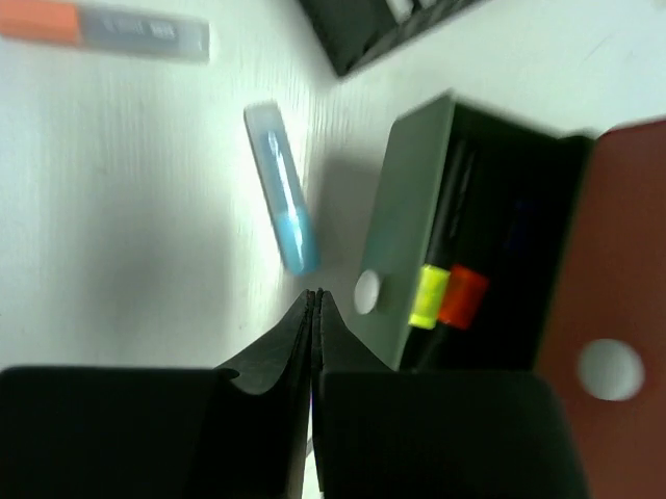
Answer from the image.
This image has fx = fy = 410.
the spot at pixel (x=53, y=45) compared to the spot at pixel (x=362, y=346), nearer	spot at pixel (x=362, y=346)
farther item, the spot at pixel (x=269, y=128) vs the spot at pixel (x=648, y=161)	spot at pixel (x=269, y=128)
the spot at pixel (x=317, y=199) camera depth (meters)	0.299
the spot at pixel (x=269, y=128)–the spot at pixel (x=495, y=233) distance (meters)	0.158
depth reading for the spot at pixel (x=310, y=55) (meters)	0.283
